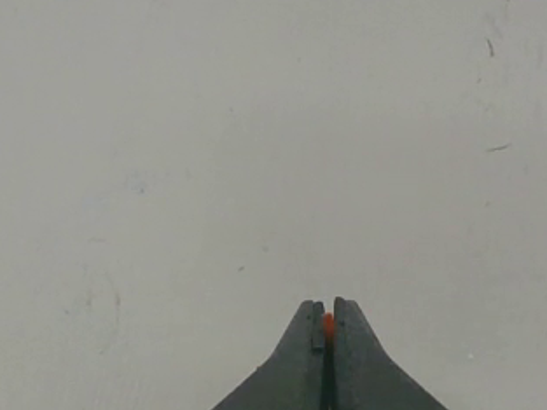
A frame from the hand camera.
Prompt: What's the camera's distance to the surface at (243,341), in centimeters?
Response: 36.1 centimeters

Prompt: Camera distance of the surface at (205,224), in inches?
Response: 15.4 inches

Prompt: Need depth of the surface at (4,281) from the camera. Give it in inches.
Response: 15.6 inches

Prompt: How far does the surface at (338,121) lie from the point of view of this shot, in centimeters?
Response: 40.5 centimeters

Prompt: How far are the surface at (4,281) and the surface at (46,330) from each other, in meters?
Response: 0.040 meters

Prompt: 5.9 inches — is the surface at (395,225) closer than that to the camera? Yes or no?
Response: no

